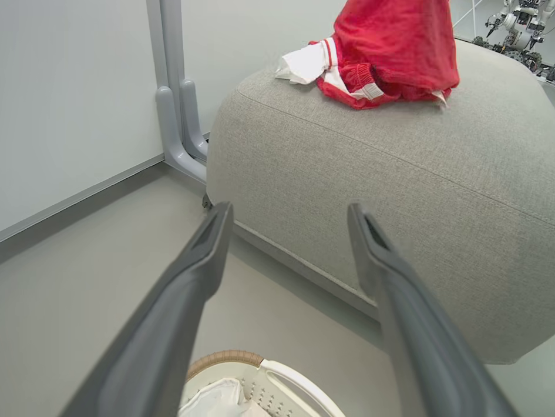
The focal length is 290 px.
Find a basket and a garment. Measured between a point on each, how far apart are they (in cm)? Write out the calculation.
Basket: at (259, 373), depth: about 30.9 cm
Garment: at (384, 60), depth: about 35.0 cm
Difference across the image: about 39.2 cm
Depth difference = 35.0 - 30.9 = 4.1 cm
Straight-line distance = sqrt(difference across the image^2 + depth difference^2) = sqrt(39.2^2 + 4.1^2) = 39.4 cm
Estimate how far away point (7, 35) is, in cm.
36.1
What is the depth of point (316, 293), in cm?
54.5
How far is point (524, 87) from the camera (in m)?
0.57
